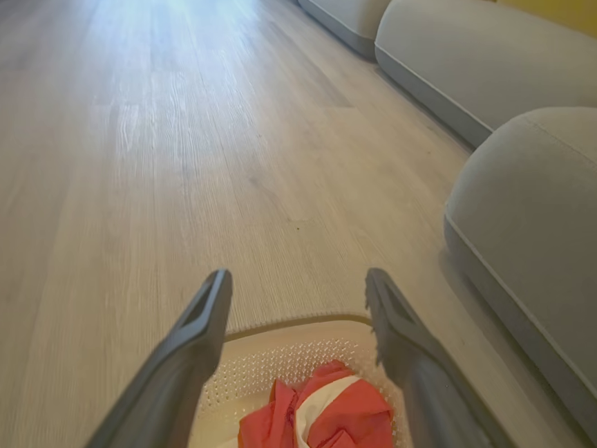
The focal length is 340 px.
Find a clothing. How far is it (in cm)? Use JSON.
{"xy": [315, 444], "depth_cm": 38.7}
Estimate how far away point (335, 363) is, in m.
0.474
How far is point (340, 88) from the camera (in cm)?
144.1
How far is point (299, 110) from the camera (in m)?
1.235
